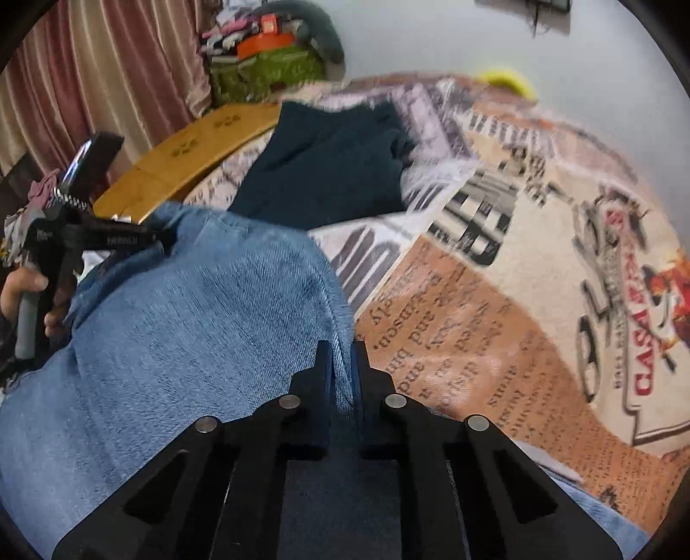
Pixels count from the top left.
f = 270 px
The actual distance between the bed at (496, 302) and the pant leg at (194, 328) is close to 16.6 centimeters.
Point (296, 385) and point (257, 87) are 150.4 centimeters apart.
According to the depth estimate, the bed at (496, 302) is 12.6 centimeters from the camera.
